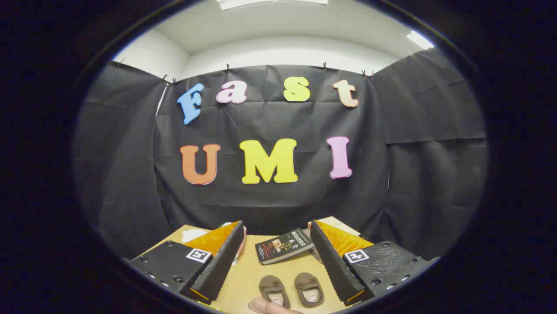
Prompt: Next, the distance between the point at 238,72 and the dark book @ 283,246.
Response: Straight line: 1361 mm.

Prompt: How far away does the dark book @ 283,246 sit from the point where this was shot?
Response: Around 529 mm.

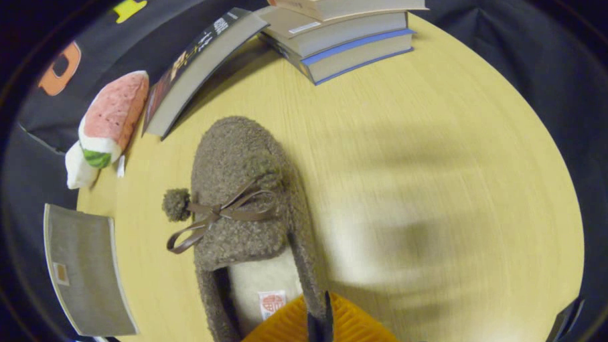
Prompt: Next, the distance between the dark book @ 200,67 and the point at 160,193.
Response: Straight line: 207 mm.

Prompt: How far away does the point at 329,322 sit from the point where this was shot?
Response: Around 85 mm.

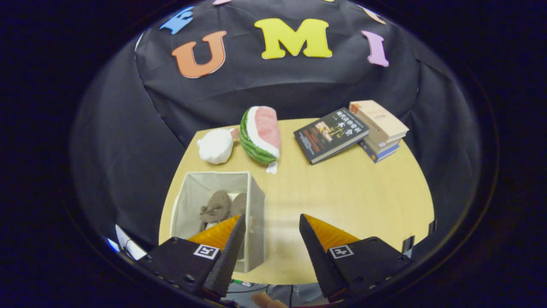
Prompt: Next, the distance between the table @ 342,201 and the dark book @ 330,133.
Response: Straight line: 283 mm.

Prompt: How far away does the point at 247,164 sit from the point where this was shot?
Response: Around 527 mm.

